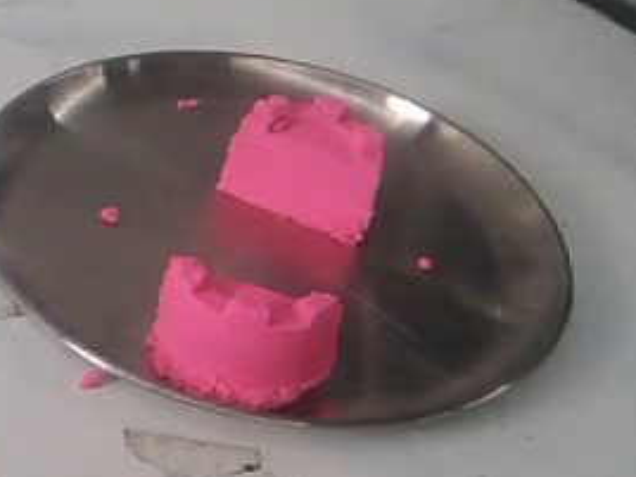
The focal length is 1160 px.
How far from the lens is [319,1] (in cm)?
71.2

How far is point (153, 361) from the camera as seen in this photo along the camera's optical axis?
43.1cm

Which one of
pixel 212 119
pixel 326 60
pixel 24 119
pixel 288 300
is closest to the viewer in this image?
pixel 288 300

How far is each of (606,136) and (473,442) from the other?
265 mm

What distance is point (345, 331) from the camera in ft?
1.532

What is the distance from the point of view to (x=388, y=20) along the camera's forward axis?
71.0 cm

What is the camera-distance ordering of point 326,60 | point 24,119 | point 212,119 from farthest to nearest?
point 326,60, point 212,119, point 24,119

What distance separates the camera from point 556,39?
73.7 centimetres

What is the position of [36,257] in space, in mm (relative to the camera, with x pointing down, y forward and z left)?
(7, 461, 113)

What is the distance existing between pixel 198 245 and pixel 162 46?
17.8 centimetres

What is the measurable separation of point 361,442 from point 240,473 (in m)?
0.049

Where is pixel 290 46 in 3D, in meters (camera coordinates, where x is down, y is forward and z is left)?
(-0.106, 0.659, 0.016)

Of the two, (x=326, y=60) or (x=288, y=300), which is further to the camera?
(x=326, y=60)

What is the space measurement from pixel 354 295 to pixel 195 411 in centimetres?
9.8

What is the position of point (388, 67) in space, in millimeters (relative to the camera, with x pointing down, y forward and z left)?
(-93, 661, -37)

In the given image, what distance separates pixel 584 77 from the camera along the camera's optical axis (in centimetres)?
70.4

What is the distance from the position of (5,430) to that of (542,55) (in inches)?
17.05

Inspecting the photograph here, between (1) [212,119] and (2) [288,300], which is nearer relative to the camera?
(2) [288,300]

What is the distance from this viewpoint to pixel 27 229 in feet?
1.555

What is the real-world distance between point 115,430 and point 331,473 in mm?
77

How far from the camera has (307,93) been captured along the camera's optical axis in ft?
1.974

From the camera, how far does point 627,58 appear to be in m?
0.735
